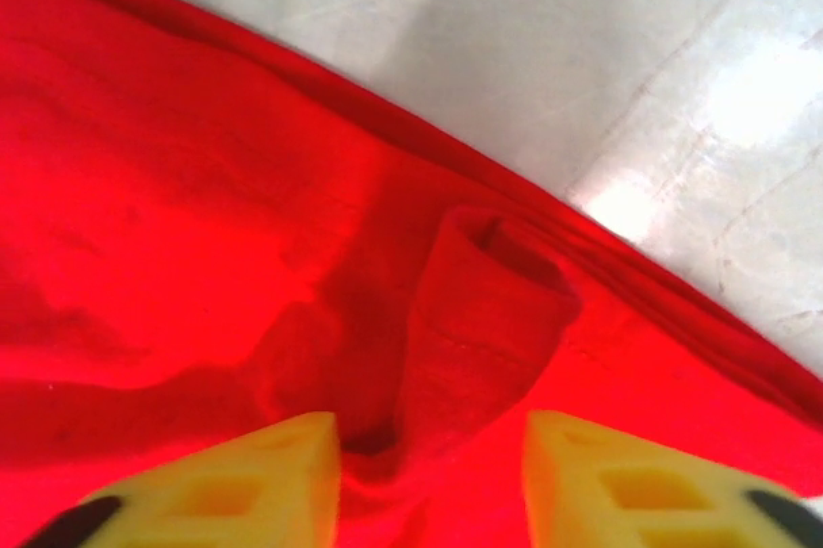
how far forward must the claw go to be level with the red cloth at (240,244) approx. 2.5 centimetres
Should you shift left or right to be lined up with the red cloth? left
